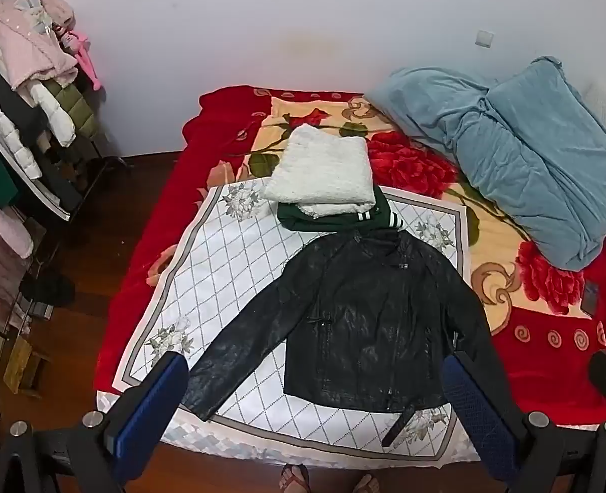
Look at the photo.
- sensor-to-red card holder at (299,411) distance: Not in the image.
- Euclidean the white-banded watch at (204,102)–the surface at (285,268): No white-banded watch in view.
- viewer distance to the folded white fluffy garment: 101 cm.
